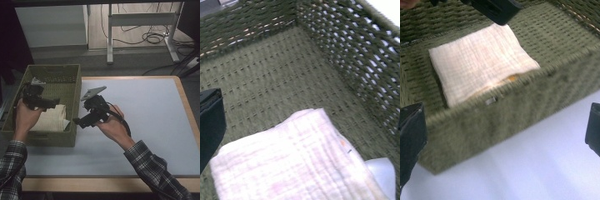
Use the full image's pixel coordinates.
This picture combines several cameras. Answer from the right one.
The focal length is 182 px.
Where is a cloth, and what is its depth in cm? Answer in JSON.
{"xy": [481, 62], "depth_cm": 28.9}
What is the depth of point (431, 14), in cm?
32.6
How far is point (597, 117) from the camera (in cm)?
8.1
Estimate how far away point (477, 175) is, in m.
0.216
